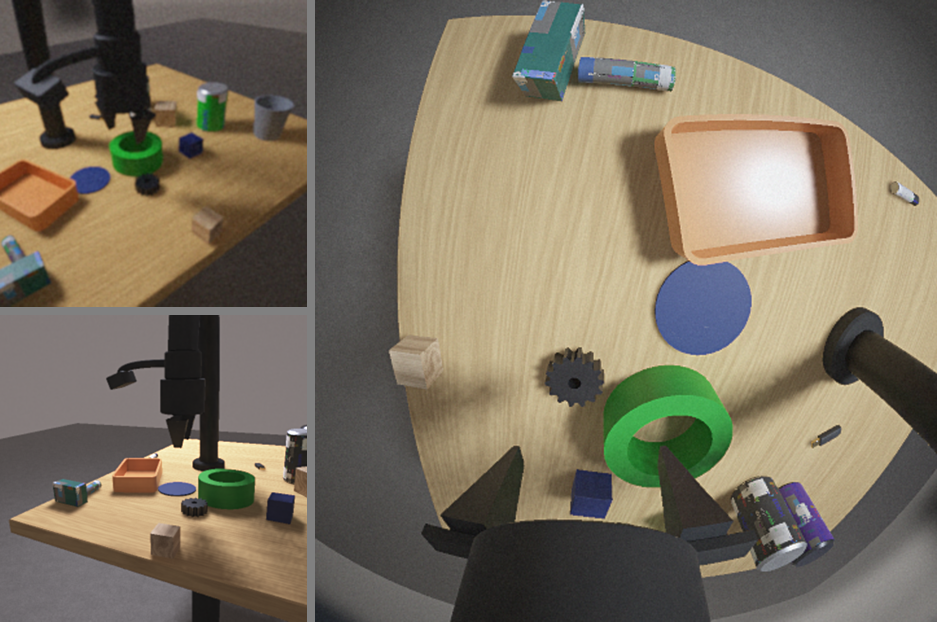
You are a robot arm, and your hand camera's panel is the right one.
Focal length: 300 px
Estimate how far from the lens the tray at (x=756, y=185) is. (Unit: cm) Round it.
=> I'd estimate 22 centimetres.
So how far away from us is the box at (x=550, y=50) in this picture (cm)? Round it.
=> Looks like 14 centimetres.
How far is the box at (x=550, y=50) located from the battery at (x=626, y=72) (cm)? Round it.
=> Close to 6 centimetres.
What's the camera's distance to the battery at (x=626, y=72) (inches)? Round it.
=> Roughly 7 inches from the viewpoint.
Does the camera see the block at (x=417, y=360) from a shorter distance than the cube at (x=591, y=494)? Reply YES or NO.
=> YES
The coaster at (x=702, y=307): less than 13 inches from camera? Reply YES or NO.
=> YES
